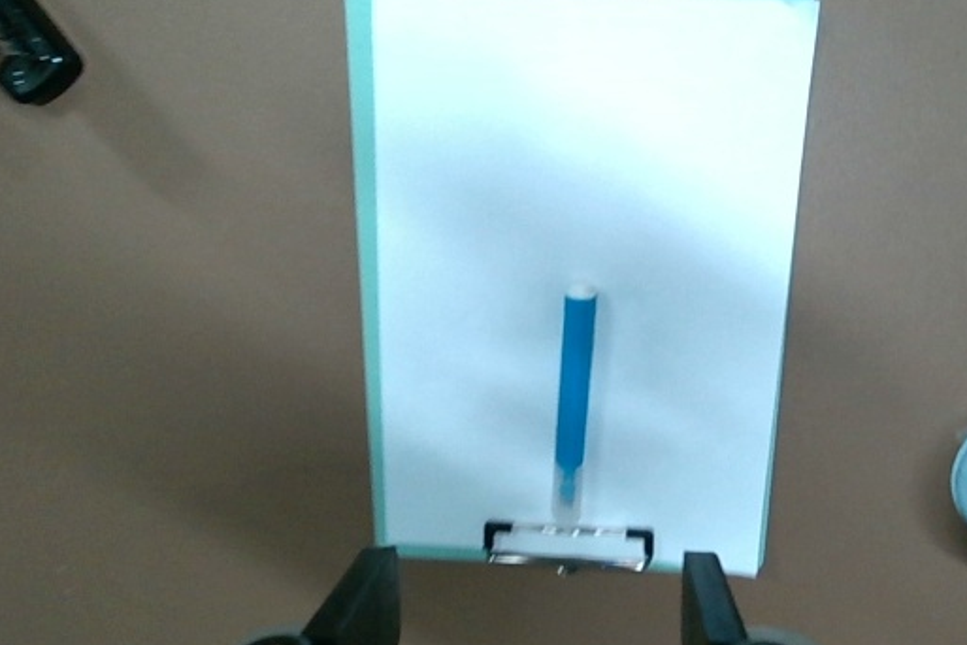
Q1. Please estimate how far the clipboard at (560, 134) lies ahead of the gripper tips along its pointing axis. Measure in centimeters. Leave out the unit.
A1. 21.2

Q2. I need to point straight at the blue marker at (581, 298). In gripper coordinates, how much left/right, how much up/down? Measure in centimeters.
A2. right by 0.7, then up by 4.7

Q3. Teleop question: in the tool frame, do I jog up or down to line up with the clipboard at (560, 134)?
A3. up

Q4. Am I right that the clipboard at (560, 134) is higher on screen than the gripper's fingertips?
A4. yes

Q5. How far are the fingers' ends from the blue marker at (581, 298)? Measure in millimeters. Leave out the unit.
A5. 216

